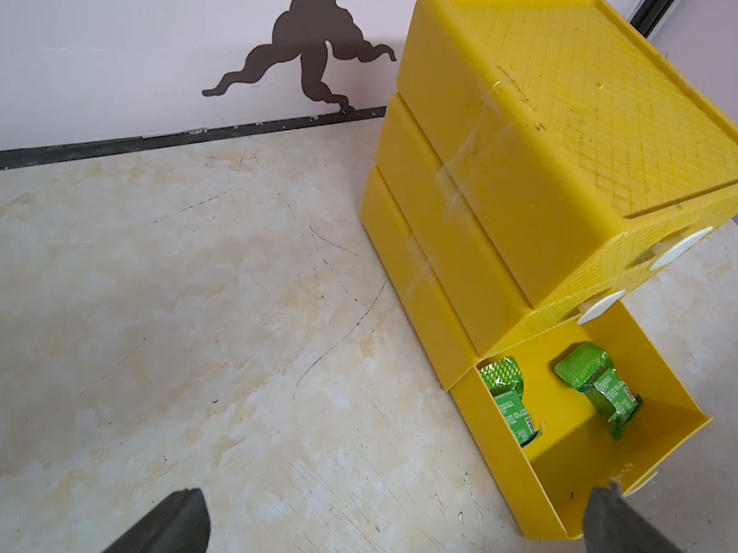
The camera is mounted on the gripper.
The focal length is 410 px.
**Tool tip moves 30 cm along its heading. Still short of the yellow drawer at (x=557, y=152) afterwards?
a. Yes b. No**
b. No

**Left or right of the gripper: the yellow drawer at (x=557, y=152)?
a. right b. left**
a. right

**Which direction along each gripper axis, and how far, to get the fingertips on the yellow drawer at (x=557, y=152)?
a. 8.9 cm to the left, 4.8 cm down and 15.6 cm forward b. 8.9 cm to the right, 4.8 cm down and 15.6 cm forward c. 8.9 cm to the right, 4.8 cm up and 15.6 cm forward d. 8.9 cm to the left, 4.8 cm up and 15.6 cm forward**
c. 8.9 cm to the right, 4.8 cm up and 15.6 cm forward

